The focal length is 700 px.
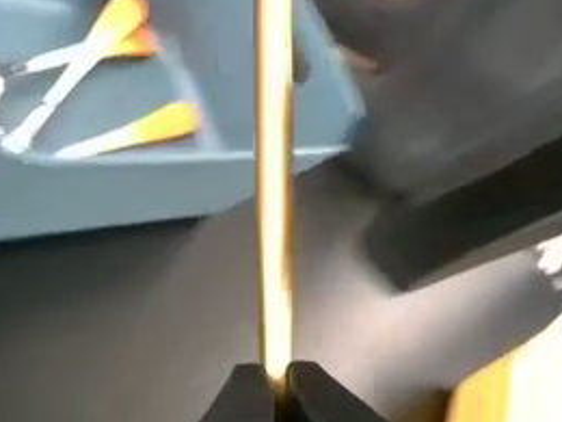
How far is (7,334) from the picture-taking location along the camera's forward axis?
238 mm

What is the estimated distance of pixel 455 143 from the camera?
0.343 feet

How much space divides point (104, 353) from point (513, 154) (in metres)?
0.199

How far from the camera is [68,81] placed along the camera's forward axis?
0.994 ft

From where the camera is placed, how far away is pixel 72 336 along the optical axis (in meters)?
0.257

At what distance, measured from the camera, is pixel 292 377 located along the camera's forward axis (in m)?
0.098

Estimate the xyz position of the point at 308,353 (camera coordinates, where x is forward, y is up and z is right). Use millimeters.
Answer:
(350, -72, 13)

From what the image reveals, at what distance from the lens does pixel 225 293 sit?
32.9 centimetres

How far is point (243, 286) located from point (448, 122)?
0.800 feet

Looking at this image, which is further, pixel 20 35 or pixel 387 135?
pixel 20 35

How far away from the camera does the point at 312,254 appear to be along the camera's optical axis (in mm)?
394

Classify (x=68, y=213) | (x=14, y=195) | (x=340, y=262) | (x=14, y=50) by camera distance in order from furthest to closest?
(x=340, y=262), (x=14, y=50), (x=68, y=213), (x=14, y=195)

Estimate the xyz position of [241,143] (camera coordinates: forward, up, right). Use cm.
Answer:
(35.9, 3.3, -2.1)

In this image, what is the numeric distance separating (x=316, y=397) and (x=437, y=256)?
50mm

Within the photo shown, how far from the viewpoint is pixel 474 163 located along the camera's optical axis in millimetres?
104

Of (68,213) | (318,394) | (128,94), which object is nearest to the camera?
(318,394)

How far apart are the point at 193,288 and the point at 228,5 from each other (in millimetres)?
143

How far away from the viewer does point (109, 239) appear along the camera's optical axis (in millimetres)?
292

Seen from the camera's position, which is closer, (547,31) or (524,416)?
(547,31)

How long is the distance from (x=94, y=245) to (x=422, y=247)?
185mm

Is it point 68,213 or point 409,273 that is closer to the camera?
point 409,273

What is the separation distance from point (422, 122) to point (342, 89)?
0.230 m

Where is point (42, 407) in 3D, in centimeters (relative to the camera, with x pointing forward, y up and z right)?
(23.4, -6.9, -8.4)
